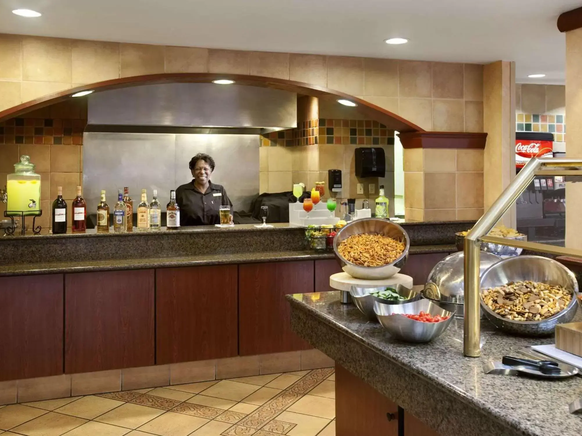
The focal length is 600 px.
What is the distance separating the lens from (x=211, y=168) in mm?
5883

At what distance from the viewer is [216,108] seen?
625 cm

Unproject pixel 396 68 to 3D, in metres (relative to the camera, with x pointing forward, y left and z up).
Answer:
(5.47, -0.96, 1.37)

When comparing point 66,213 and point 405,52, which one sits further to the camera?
point 405,52

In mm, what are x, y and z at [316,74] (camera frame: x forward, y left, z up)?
(5186, -223, 1244)

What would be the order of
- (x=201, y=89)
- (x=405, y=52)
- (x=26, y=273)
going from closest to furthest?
(x=26, y=273) → (x=405, y=52) → (x=201, y=89)

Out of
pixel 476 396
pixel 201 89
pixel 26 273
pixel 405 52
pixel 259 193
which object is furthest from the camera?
pixel 259 193

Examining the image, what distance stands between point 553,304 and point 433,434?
0.65 meters

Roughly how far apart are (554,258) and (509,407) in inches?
90.3

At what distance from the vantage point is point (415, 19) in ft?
13.5

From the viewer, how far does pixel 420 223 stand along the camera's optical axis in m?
5.37

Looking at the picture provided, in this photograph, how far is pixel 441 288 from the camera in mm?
2557

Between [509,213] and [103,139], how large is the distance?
4469 millimetres

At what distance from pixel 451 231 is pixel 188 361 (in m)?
2.67

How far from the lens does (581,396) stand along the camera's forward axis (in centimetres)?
164

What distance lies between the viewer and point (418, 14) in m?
3.99

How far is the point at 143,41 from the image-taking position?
4614mm

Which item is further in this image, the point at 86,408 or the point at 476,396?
the point at 86,408

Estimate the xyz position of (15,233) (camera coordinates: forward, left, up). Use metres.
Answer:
(4.43, 2.05, -0.12)

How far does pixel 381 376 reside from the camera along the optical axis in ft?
6.96

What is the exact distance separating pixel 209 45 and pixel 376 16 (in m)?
1.44

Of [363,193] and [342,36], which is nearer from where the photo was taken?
[342,36]

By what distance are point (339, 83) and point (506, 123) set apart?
1665 mm
